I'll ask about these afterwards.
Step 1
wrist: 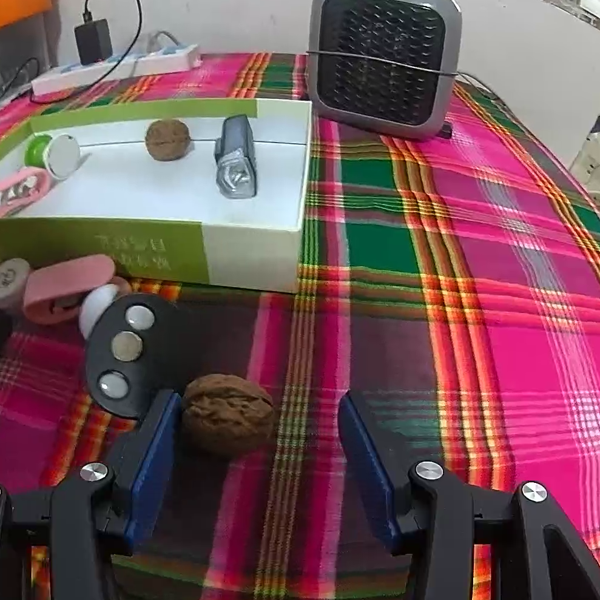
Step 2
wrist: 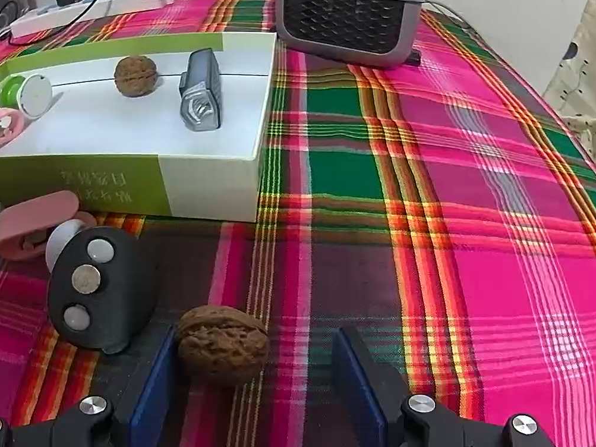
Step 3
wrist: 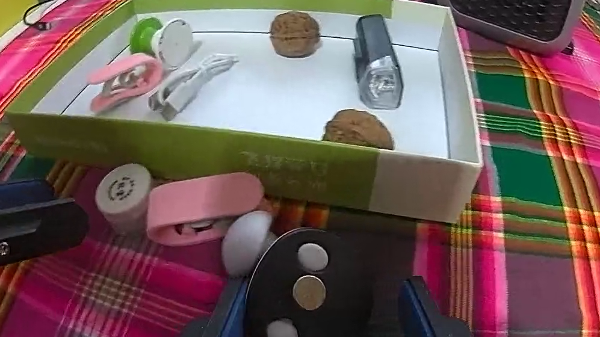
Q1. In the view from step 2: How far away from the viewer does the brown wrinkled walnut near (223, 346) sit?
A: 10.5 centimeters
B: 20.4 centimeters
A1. A: 10.5 centimeters

